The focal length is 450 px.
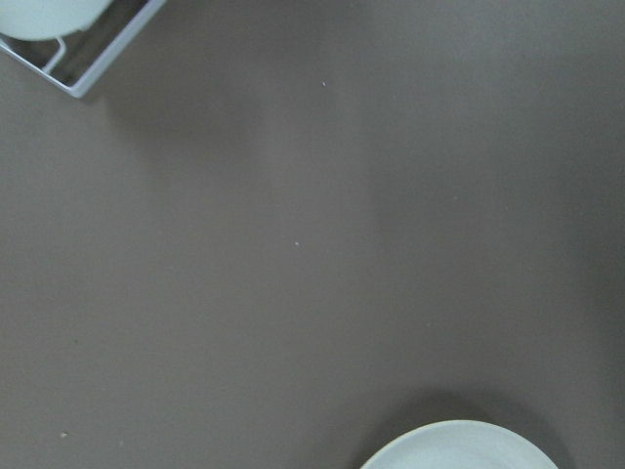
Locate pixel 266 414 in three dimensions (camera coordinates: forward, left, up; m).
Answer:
(0.334, 0.034, -0.130)

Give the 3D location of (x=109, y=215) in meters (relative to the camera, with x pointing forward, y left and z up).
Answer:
(0.348, 0.156, 0.017)

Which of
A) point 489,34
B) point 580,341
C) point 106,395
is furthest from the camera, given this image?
point 489,34

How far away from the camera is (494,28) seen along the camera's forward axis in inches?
15.97

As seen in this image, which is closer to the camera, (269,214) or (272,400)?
(272,400)

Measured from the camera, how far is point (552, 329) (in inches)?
14.32

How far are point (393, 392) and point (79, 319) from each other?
9.42 inches

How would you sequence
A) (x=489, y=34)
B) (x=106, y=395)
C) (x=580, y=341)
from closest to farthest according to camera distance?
(x=106, y=395)
(x=580, y=341)
(x=489, y=34)

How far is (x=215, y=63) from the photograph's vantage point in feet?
1.236

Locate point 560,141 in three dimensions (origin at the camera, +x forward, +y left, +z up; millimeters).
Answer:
(393, -214, 83)

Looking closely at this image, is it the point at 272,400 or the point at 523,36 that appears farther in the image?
the point at 523,36

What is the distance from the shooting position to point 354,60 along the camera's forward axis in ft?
1.274

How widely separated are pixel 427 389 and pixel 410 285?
0.261ft

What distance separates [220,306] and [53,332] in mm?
121

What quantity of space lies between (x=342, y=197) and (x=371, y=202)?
2.4 cm

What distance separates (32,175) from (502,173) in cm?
37.7

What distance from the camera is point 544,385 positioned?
0.356 metres

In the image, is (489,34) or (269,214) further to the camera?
(489,34)

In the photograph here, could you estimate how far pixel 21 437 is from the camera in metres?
0.316

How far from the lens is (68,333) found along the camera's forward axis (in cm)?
33.1

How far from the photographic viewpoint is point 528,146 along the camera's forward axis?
1.277 feet

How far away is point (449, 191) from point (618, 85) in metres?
0.193

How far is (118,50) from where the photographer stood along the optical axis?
1.205ft
